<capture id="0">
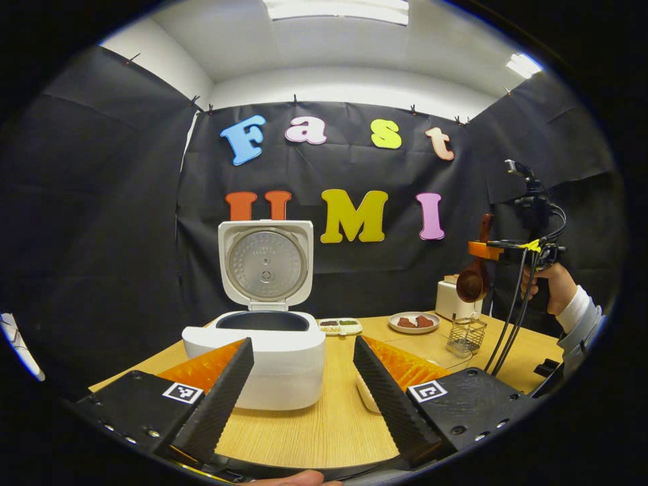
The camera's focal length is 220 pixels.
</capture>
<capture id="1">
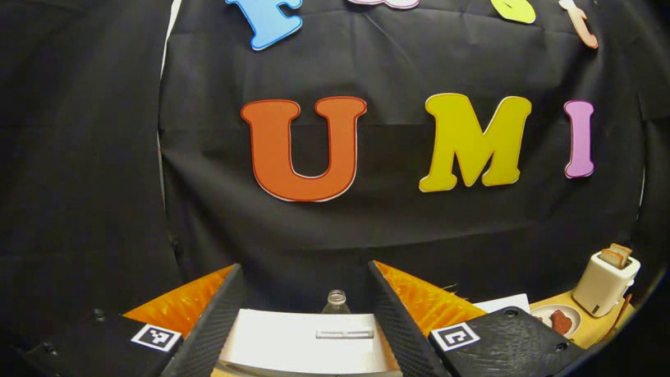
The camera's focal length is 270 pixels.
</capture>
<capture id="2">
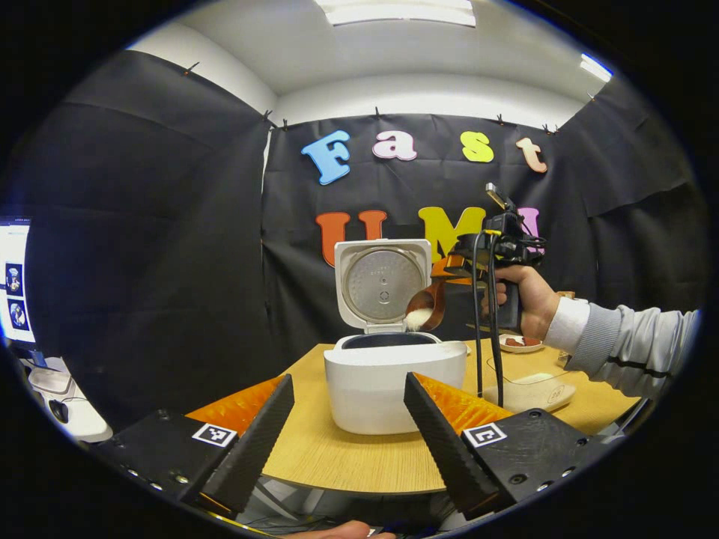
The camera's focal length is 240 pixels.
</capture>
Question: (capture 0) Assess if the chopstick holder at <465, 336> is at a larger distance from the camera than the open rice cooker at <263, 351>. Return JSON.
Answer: {"result": true}

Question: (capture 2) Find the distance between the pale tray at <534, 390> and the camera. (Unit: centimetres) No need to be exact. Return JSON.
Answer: {"result_cm": 34}

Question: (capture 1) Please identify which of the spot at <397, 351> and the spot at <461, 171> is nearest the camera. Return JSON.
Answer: {"result": "spot at <397, 351>"}

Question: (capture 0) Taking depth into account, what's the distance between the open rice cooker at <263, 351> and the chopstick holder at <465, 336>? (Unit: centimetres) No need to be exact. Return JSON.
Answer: {"result_cm": 63}

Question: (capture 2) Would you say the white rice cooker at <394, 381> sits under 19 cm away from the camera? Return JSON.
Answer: {"result": false}

